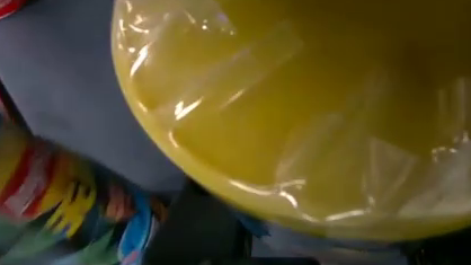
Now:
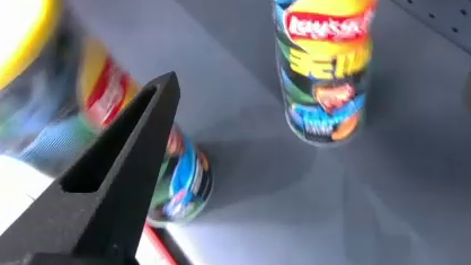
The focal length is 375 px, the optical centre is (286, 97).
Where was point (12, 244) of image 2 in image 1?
on the gripper
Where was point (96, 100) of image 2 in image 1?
[10, 196]
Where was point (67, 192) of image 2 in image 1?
on the gripper
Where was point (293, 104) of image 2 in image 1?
hidden
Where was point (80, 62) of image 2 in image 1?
out of view
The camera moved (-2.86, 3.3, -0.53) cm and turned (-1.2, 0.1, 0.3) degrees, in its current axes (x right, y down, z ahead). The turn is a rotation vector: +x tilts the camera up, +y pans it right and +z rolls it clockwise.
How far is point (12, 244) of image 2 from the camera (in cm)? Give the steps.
In image 1: it moves with the camera, so can't triangulate
Estimated depth ≈ 6.7 cm
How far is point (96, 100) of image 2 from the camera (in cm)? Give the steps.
In image 1: (10, 196)
Lens distortion: small
With the camera's turn undone = (10, 196) rotated by (1.2, -0.1, -0.3) degrees = (11, 189)
Shift in y = 189 - 100 = 89 px
Pixels from centre = 189 - 97 = 92 px
Depth = (focal length * move down - pixels from centre * move ahead) / shift = (375 * 3.3 - 92 * (-0.53)) / 89 = (1237.5 - (-48.76)) / 89 = 1286.26 / 89 = 14.5 cm
